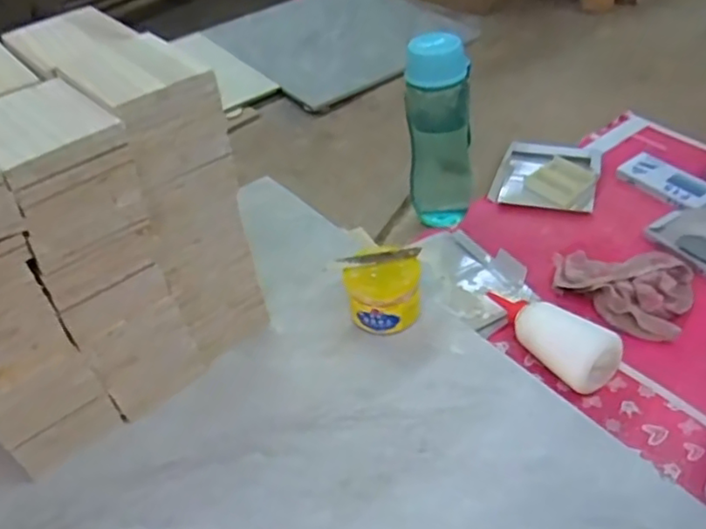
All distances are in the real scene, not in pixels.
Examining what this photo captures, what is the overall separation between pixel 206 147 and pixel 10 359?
228 millimetres

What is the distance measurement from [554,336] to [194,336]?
35.7 cm

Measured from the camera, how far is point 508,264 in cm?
74.1

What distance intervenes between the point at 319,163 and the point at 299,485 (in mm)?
531

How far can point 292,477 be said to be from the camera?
1.832 feet

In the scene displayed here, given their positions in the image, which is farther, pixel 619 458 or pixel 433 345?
pixel 433 345

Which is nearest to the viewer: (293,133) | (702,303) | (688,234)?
(702,303)

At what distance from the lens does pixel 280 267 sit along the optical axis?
75.3cm

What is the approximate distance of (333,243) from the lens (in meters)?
0.78

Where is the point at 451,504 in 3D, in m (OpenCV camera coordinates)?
(0.083, 0.203, 0.528)

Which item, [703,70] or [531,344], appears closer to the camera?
[531,344]

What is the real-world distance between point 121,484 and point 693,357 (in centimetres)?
56.3

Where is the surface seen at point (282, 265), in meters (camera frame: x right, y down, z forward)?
(-0.083, 0.002, 0.756)

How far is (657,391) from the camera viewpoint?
0.60 m

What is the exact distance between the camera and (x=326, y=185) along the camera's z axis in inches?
36.52

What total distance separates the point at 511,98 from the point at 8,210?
0.91 m

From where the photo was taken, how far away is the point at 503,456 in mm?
554

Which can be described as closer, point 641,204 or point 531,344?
point 531,344

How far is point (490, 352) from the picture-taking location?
63.9 cm

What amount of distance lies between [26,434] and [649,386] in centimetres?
56.5

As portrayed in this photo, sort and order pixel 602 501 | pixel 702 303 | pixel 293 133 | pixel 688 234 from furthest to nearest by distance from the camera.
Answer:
pixel 293 133, pixel 688 234, pixel 702 303, pixel 602 501

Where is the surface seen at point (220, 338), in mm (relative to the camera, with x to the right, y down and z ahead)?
(-135, 75, 652)

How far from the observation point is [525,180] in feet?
2.83
